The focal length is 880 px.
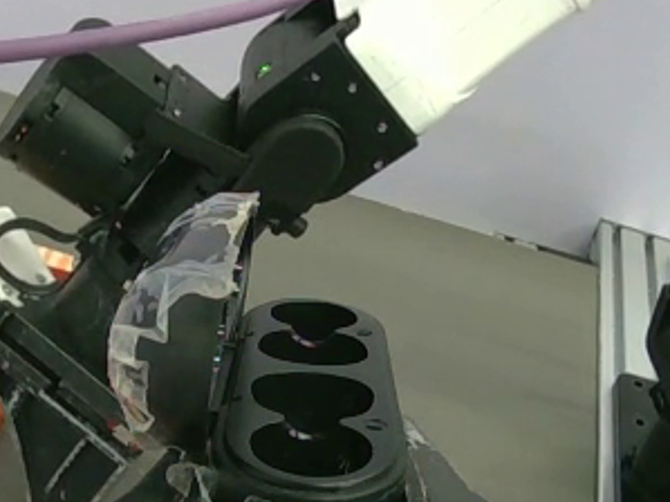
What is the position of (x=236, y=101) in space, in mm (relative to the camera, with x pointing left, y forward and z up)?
(43, 385, 64)

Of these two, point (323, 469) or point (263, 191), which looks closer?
point (323, 469)

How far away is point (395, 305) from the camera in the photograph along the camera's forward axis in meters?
0.663

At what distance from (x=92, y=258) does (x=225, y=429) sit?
0.290 m

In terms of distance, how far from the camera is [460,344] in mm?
644

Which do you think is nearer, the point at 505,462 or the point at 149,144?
the point at 149,144

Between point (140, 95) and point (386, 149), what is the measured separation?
0.099 metres

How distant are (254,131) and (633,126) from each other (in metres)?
0.509

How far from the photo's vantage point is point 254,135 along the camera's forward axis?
0.347 metres

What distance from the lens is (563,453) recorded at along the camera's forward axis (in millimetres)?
575

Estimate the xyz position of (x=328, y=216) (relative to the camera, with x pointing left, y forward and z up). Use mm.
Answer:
(6, 742, 28)

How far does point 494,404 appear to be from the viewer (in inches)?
23.61

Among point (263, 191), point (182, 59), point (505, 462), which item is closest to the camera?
point (263, 191)

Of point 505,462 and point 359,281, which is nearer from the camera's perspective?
point 505,462

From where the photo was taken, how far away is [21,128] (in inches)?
13.57

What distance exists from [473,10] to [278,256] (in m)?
0.376

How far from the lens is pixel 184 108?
0.354 m

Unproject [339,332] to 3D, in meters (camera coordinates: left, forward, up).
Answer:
(-0.001, 0.143, -0.013)

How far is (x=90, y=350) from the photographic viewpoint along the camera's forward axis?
0.388 m

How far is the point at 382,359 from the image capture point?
0.136 m

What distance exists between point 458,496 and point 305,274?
1.864 feet

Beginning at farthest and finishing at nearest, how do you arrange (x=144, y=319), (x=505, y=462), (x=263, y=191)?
(x=505, y=462), (x=263, y=191), (x=144, y=319)

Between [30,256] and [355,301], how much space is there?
0.297 m
